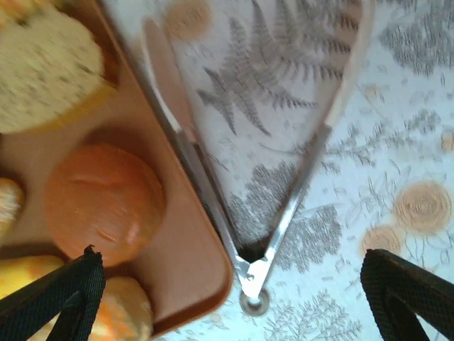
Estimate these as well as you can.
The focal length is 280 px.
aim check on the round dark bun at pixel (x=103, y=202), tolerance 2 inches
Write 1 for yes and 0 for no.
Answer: 0
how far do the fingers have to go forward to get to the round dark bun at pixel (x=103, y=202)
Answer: around 3.5 inches
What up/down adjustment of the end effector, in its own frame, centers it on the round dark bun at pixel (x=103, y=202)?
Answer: down by 1.3 inches
